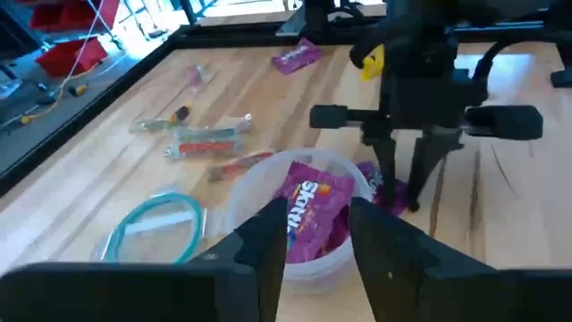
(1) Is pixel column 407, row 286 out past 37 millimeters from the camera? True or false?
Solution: true
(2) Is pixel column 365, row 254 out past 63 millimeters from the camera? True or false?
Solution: true
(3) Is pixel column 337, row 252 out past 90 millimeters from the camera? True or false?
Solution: true
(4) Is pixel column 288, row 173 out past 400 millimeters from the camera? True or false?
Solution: false
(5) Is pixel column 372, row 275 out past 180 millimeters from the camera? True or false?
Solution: false
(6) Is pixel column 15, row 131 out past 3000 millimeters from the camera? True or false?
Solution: false
